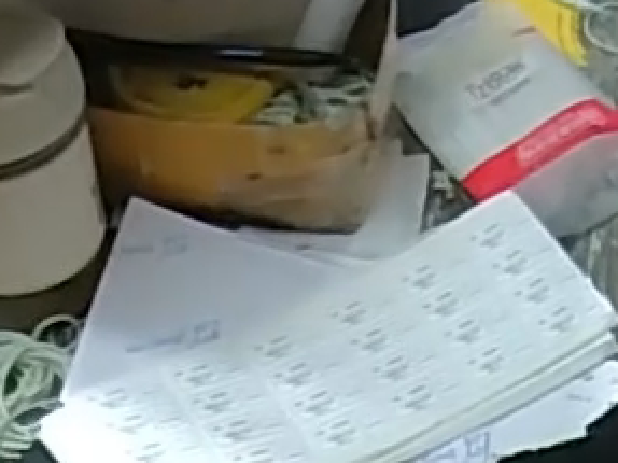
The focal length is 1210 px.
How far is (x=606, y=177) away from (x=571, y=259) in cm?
6.8

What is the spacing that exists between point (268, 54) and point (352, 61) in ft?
0.153

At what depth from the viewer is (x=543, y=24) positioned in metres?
0.753

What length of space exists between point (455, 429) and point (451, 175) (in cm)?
16.4

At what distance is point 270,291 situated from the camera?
62.1 cm

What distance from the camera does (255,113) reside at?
0.649m

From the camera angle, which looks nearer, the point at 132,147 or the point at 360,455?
the point at 360,455

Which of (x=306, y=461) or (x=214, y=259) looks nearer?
(x=306, y=461)

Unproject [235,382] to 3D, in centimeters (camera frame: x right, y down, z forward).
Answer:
(-3.4, 7.1, 57.4)

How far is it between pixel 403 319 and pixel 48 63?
0.214 m

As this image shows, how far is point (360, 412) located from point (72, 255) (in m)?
0.155

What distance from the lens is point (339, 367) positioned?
587mm

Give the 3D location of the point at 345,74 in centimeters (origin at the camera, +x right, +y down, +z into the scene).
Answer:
(2.0, -8.8, 67.3)

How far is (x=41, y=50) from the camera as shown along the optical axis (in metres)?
0.521

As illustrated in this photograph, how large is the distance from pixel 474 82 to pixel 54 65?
10.71 inches

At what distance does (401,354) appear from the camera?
0.592 meters

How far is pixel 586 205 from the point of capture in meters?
0.650

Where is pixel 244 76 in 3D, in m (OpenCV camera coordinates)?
(-0.035, -0.084, 0.662)

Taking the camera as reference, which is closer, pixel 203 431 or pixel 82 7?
pixel 203 431

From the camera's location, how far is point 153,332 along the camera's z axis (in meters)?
0.596

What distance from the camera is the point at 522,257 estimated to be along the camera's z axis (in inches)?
24.40
